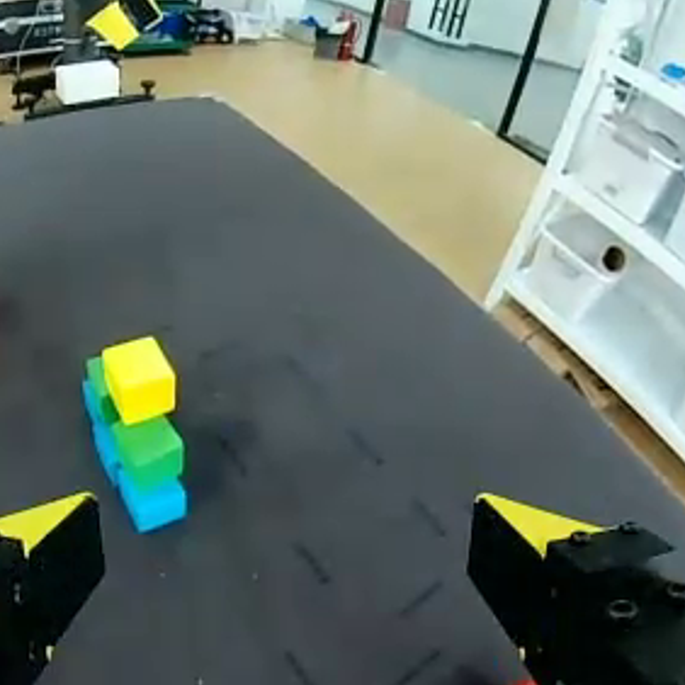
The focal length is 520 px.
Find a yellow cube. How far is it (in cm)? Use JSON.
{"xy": [139, 377], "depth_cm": 24.8}
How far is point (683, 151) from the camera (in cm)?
127.3
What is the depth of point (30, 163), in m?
0.557
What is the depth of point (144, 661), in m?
0.217
